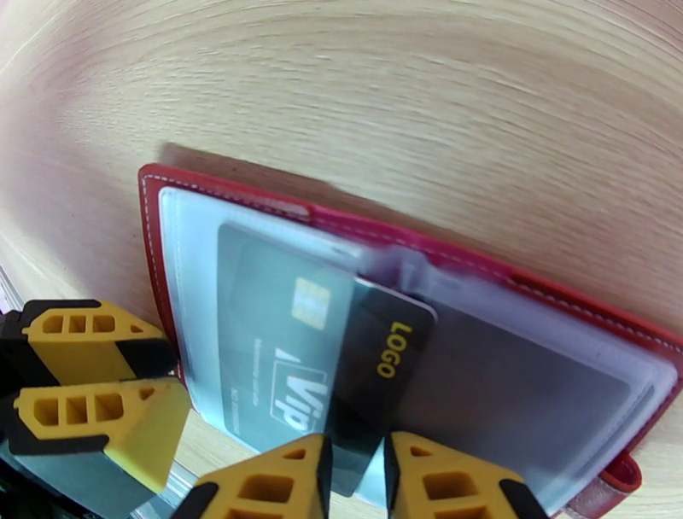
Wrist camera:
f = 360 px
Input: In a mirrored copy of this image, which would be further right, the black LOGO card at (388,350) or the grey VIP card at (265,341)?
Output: the grey VIP card
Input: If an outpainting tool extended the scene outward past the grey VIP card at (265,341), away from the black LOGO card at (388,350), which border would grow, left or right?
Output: left
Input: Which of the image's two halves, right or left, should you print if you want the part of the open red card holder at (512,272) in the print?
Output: right
